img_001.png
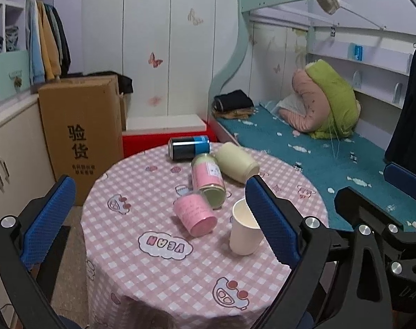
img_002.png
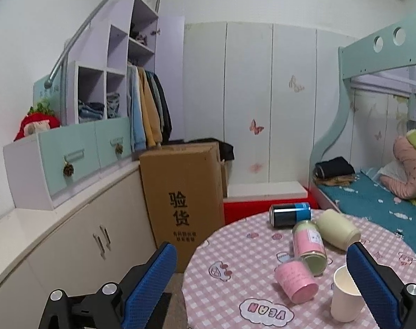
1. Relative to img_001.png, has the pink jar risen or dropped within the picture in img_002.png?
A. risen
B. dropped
B
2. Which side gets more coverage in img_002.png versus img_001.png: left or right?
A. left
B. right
A
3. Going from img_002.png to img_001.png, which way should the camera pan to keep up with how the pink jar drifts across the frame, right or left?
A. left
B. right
A
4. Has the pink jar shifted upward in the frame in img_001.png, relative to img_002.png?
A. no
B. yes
B
